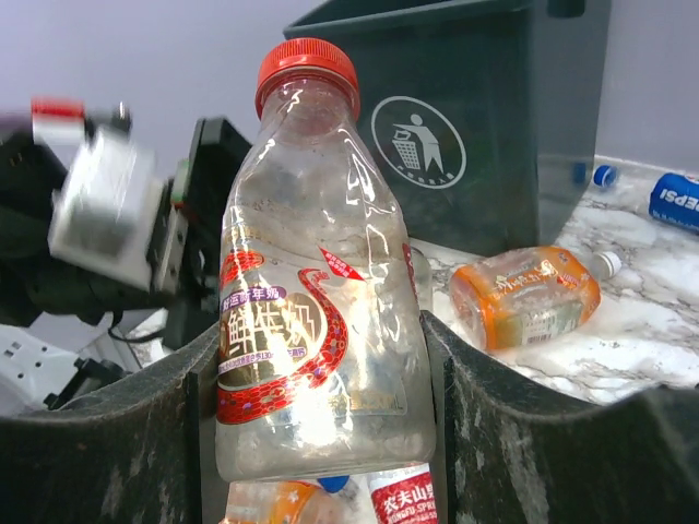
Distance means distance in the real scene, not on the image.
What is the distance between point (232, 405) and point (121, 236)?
0.12m

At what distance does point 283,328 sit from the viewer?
0.11 metres

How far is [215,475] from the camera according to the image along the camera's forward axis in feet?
0.36

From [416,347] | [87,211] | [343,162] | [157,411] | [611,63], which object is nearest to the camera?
[157,411]

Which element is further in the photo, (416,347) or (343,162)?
(343,162)

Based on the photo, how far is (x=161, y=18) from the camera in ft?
2.22

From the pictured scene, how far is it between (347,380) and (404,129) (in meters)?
0.45

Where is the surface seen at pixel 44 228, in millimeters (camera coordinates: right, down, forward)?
(-169, -20, 231)

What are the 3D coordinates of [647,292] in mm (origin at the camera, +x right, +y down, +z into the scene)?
(339, 31, 487)

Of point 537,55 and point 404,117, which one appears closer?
point 537,55

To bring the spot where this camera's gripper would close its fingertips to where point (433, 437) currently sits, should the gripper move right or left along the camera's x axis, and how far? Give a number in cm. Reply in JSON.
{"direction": "right", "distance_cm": 2.7}

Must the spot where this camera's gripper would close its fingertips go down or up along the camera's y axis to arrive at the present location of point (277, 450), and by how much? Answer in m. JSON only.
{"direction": "down", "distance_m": 0.023}

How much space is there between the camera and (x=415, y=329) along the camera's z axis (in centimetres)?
12.1

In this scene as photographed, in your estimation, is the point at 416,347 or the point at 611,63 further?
the point at 611,63

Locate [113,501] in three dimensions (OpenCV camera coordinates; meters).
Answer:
(-0.038, 0.037, 0.067)

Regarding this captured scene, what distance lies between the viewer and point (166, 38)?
0.69m

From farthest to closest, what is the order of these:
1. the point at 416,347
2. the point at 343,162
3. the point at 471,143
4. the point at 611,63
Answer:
1. the point at 611,63
2. the point at 471,143
3. the point at 343,162
4. the point at 416,347

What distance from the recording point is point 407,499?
1.204ft

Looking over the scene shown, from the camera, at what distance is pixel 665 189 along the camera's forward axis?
519 mm

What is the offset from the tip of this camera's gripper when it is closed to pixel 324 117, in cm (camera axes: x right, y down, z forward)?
(-0.4, -7.3, 0.4)

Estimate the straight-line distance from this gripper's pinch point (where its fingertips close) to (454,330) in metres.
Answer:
0.42

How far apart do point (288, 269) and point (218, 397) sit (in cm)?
3.8

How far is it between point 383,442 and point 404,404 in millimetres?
11

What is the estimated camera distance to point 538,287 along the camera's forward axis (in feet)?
1.59

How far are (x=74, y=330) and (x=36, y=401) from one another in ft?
1.14

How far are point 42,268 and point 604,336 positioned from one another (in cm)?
51.6

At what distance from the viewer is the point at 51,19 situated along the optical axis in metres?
0.60
